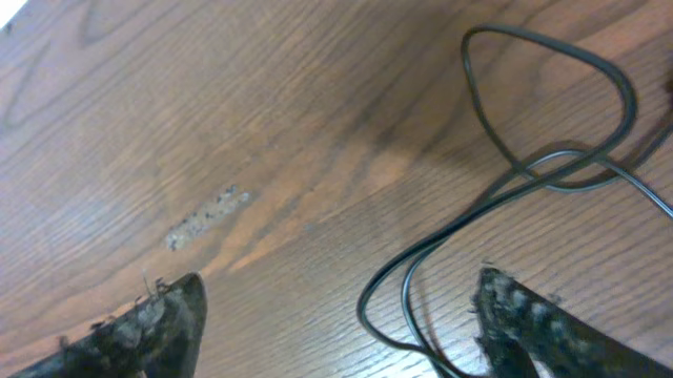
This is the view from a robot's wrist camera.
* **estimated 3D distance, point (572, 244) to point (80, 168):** 0.38 m
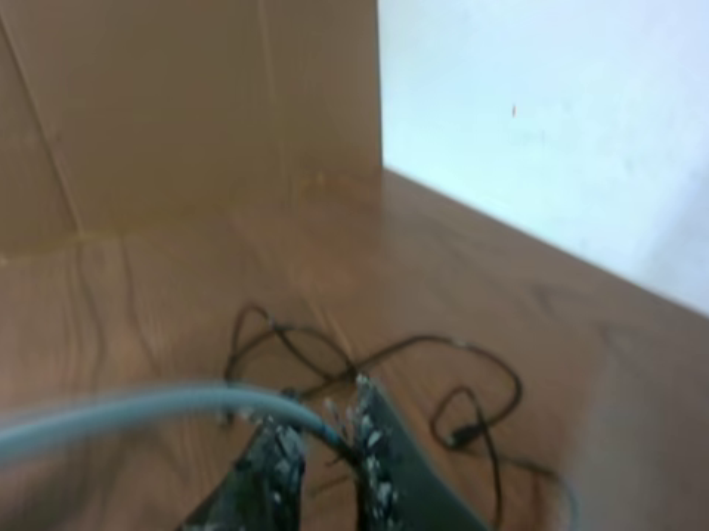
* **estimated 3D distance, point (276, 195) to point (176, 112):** 0.24 m
